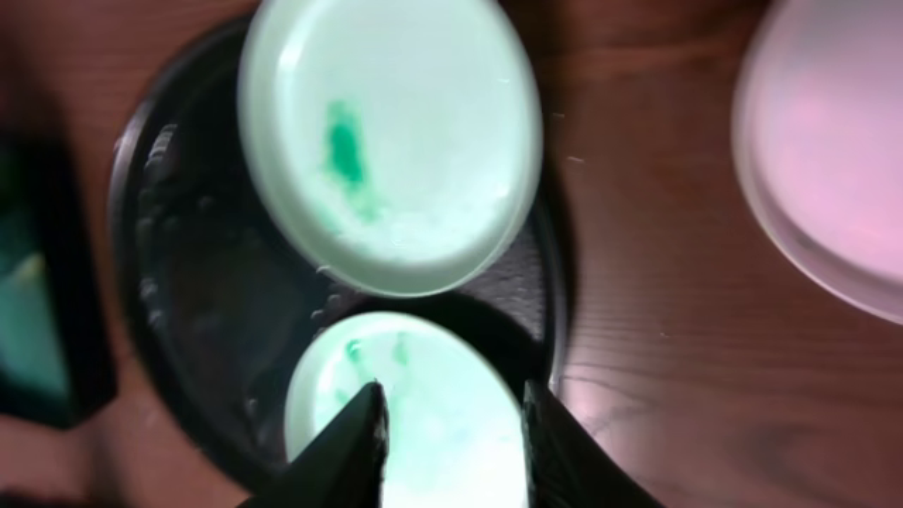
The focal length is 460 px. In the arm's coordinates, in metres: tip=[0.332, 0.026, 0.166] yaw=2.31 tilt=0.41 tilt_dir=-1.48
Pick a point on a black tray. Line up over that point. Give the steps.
Black tray: pixel (185, 284)
Going straight down, the gripper lands at: (551, 263)
Gap right in the picture ≈ -0.287 m
Gap up in the picture ≈ -0.042 m
Picture right, in the arm's axes = (cos(yaw), sin(yaw)) = (cos(2.31), sin(2.31)) = (-0.674, 0.739)
Picture up, in the arm's axes = (-sin(yaw), cos(yaw)) = (-0.739, -0.674)
Move = gap right × picture right + gap up × picture up = -0.287 × (-0.674, 0.739) + (-0.042) × (-0.739, -0.674) = (0.224, -0.184) m
New position = tip + move = (0.332, 0.026) + (0.224, -0.184) = (0.556, -0.158) m
Distance to move = √(0.224² + (-0.184)²) = 0.290 m
Lined up already (within 0.02 m)? 0.290 ≥ 0.02, so no
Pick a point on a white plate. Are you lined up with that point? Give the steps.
White plate: pixel (833, 141)
Going straight down, the gripper lands at: (551, 263)
Gap right in the picture ≈ 0.122 m
Gap up in the picture ≈ 0.064 m
Picture right, in the arm's axes = (cos(yaw), sin(yaw)) = (cos(2.31), sin(2.31)) = (-0.674, 0.739)
Picture up, in the arm's axes = (-sin(yaw), cos(yaw)) = (-0.739, -0.674)
Move = gap right × picture right + gap up × picture up = 0.122 × (-0.674, 0.739) + 0.064 × (-0.739, -0.674) = (-0.130, 0.047) m
New position = tip + move = (0.332, 0.026) + (-0.130, 0.047) = (0.202, 0.073) m
Distance to move = √((-0.130)² + 0.047²) = 0.138 m
Lined up (within 0.02 m)? 0.138 ≥ 0.02, so no
